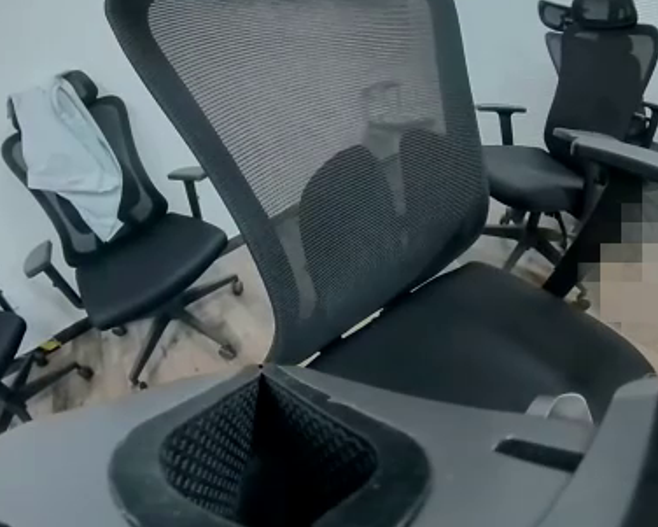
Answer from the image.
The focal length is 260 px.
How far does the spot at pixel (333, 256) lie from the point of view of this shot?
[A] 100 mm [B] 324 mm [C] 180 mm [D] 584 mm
[B]
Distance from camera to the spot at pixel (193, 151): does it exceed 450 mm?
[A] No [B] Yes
[A]
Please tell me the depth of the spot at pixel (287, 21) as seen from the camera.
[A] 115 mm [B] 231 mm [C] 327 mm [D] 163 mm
[B]
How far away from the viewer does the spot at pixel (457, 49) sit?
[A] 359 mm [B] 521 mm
[A]
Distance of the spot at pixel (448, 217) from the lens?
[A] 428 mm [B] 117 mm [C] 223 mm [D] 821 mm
[A]
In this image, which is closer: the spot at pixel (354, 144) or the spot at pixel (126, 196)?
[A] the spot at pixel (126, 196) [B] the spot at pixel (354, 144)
[B]
